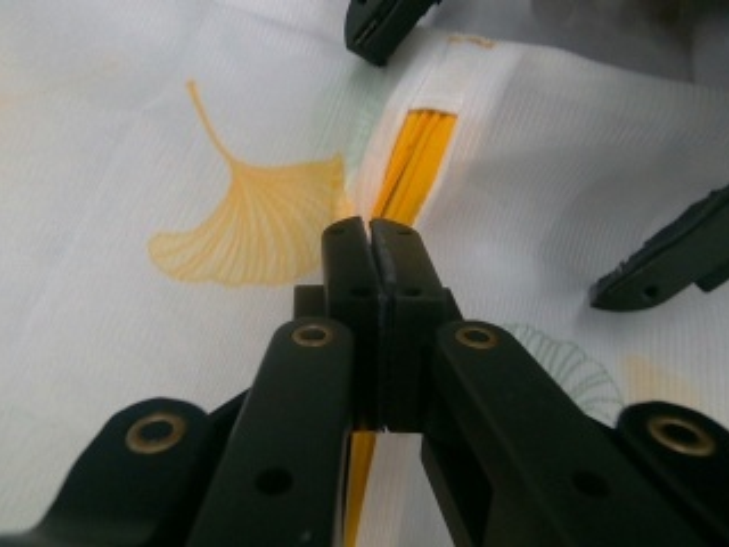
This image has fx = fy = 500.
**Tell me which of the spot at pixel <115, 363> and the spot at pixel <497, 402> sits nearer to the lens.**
spot at pixel <497, 402>

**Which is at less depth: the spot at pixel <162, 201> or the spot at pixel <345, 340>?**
spot at pixel <345, 340>

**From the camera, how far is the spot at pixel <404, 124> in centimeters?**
12.7

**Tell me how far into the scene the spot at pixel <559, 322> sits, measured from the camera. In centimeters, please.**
12.1

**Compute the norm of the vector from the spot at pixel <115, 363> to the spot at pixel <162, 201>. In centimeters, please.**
3.8

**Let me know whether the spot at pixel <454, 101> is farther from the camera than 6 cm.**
yes

